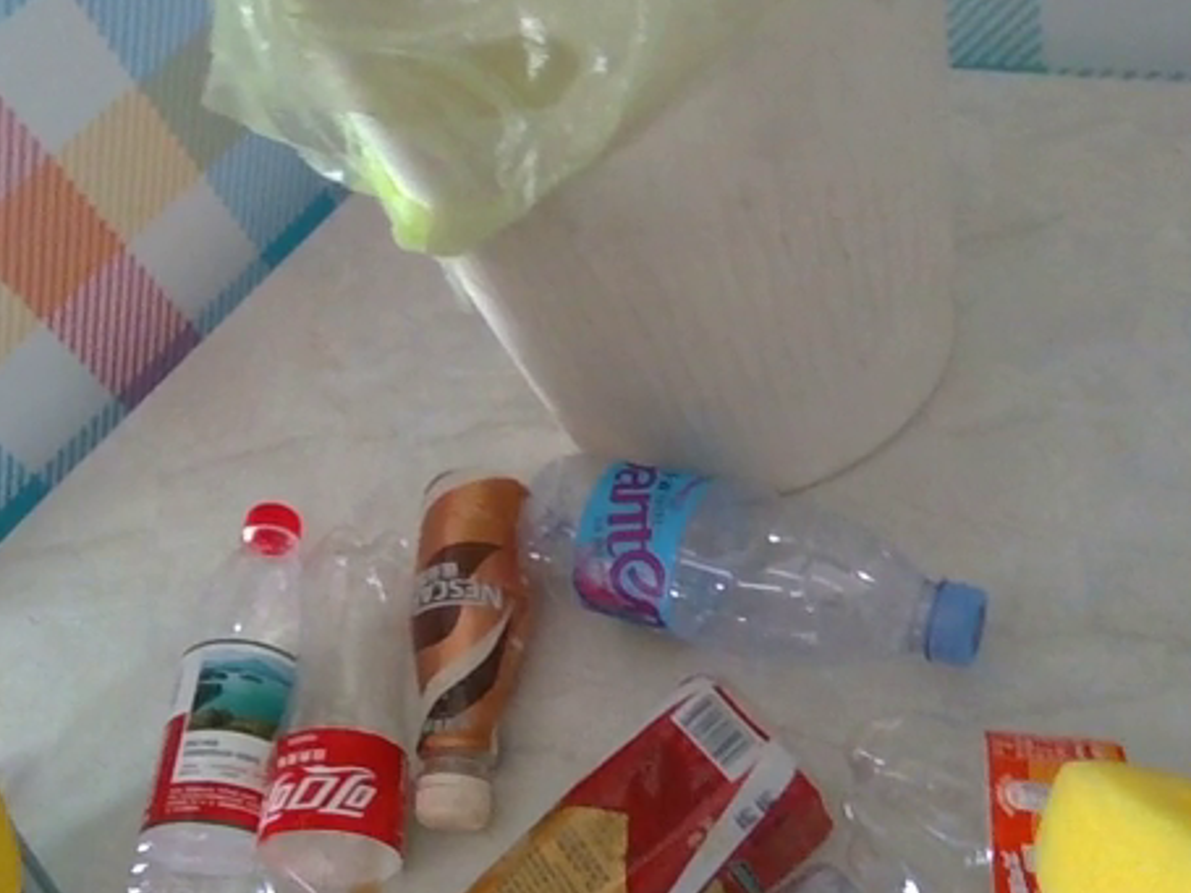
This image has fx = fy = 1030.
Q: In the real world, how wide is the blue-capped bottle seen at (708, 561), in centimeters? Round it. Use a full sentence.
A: The true width of the blue-capped bottle seen at (708, 561) is 6 centimeters.
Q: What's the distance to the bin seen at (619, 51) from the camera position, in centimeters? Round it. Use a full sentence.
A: The range from the camera to the bin seen at (619, 51) is 30 centimeters.
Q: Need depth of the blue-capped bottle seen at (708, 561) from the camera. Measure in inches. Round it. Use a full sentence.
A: Seen from the camera, the blue-capped bottle seen at (708, 561) lies at a depth of 17 inches.
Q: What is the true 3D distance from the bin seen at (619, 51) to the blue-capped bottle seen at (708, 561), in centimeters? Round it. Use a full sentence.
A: The blue-capped bottle seen at (708, 561) lies at a distance from the bin seen at (619, 51) of about 21 centimeters.
